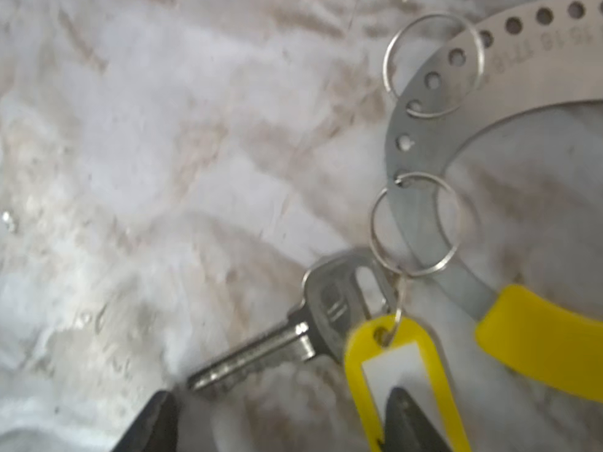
Query: side-to-side offset of the yellow tag at x=405, y=365 from fingertips
Answer in cm. Roughly is fine.
Result: Close to 3 cm right.
Query: What's the z-distance of the yellow tag at x=405, y=365 from the camera, in cm? Roughly is fine.
Result: Its depth is about 10 cm.
